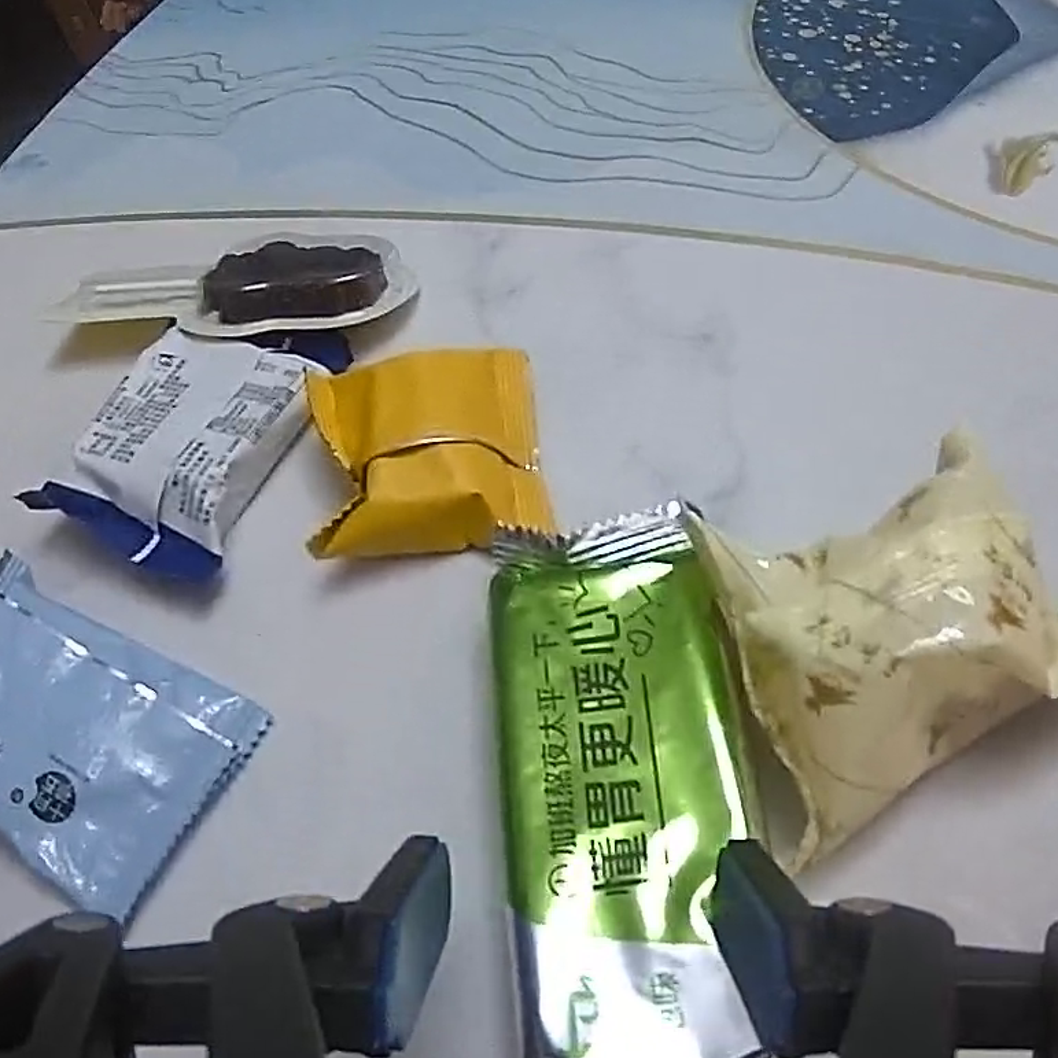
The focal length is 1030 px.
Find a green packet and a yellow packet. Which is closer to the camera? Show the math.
Green packet: pixel (620, 773), depth ~ 16.5 cm
Yellow packet: pixel (428, 472), depth ~ 22.1 cm
Compare the depths: 16.5 < 22.1
Closer to the camera: green packet
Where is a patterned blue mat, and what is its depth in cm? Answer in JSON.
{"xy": [607, 48], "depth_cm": 33.2}
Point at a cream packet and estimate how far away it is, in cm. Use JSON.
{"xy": [896, 651], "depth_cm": 16.4}
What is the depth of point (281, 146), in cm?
33.1
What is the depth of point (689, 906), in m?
0.153
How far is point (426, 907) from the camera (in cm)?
12.5
